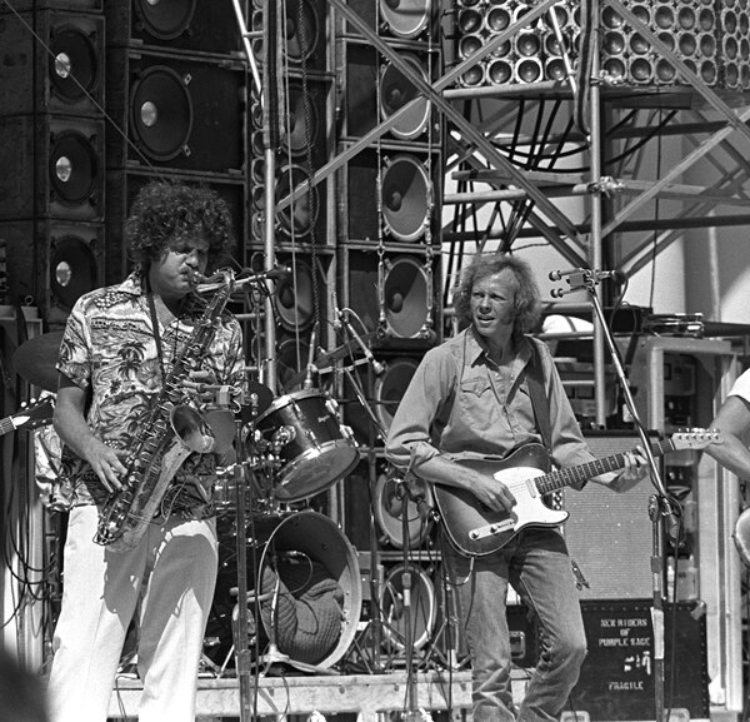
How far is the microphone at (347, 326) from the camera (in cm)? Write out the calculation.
Edge pixels: (335, 307), (384, 368)
Physical size across the line of sight ≈ 35.6 cm
Apparent size = √((384 − 335)² + (368 − 307)²) = 78 px
Focal length ≈ 3070 px
Depth = focal length × physical size / apparent size = 3070 × 35.6 / 78 = 1401.2 cm
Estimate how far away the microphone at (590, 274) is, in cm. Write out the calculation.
Edge pixels: (548, 277), (627, 277)
Physical size across the line of sight ≈ 31.5 cm
Apparent size = 627 − 548 = 79 px
Depth = focal length × physical size / apparent size = 3070 × 31.5 / 79 = 1224.1 cm
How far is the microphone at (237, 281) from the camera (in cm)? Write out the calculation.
Edge pixels: (198, 283), (288, 275)
Physical size across the line of sight ≈ 27.1 cm
Apparent size = √((288 − 198)² + (283 − 275)²) = 90 px
Depth = focal length × physical size / apparent size = 3070 × 27.1 / 90 = 924.4 cm
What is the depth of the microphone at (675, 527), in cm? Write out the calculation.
Edge pixels: (673, 511), (678, 547)
Physical size across the line of sight ≈ 13.2 cm
Apparent size = √((678 − 673)² + (547 − 511)²) = 36 px
Depth = focal length × physical size / apparent size = 3070 × 13.2 / 36 = 1125.7 cm
